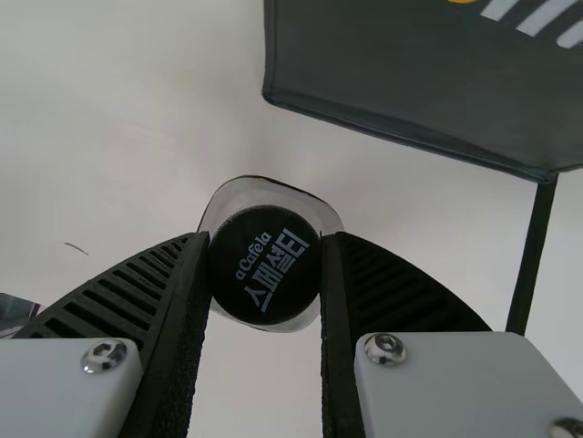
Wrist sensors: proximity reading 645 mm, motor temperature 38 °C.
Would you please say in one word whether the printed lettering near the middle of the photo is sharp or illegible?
Sharp
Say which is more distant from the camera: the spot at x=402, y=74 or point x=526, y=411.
The spot at x=402, y=74.
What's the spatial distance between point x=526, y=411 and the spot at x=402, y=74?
~22.4 cm.
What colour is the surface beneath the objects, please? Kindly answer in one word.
White
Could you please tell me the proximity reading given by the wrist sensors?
645 mm
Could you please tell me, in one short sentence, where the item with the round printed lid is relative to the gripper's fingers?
It is between the two gripper fingers.
